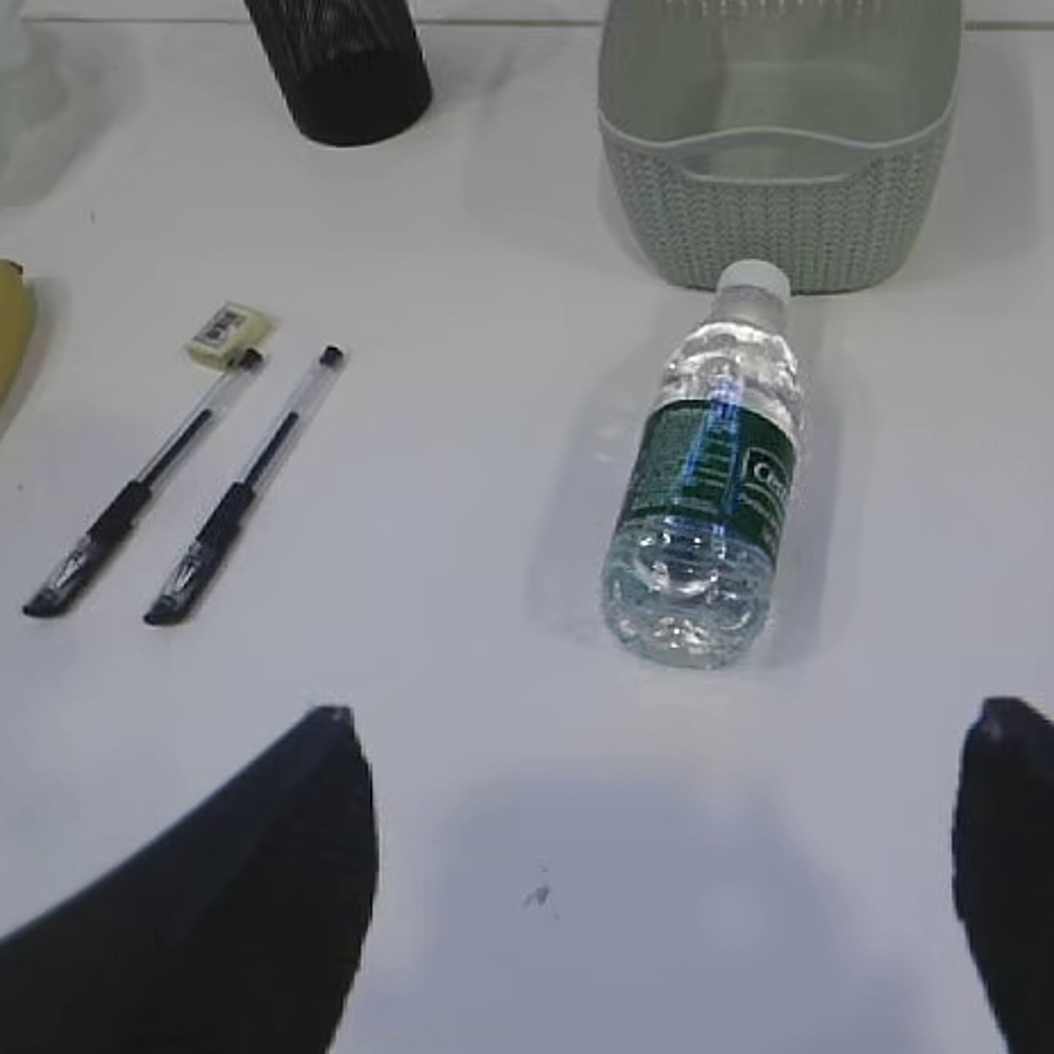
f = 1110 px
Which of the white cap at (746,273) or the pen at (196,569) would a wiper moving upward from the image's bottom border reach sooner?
the pen
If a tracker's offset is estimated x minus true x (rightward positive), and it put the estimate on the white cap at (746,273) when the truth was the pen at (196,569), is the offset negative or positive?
positive
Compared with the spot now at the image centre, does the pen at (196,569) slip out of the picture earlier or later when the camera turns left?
later
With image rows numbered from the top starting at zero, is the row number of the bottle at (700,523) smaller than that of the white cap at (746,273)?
no
